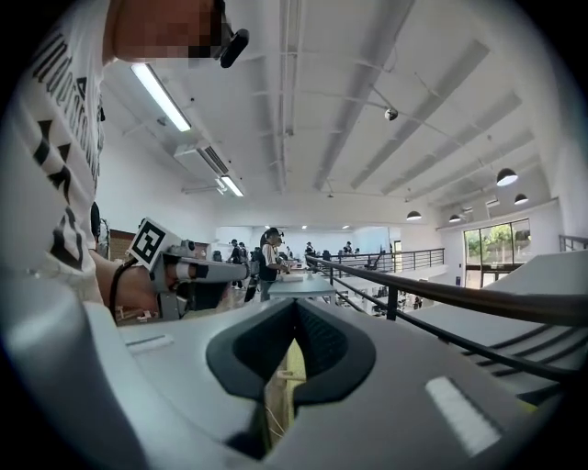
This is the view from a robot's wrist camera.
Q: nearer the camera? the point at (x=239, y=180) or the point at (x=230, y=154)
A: The point at (x=230, y=154).
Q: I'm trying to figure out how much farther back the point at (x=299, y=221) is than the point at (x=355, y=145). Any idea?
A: 206 cm.
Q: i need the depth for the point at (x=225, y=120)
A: 202 cm.
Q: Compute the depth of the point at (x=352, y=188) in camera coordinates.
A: 517 cm.
